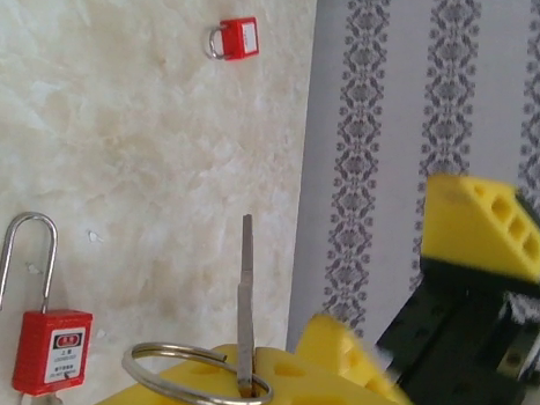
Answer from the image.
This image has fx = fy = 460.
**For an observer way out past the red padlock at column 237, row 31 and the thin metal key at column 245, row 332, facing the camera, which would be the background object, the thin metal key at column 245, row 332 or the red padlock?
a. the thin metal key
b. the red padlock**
a

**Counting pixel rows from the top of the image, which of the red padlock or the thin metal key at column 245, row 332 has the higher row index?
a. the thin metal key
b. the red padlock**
a

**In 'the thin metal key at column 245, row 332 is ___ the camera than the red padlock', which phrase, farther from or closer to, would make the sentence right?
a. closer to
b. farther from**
a

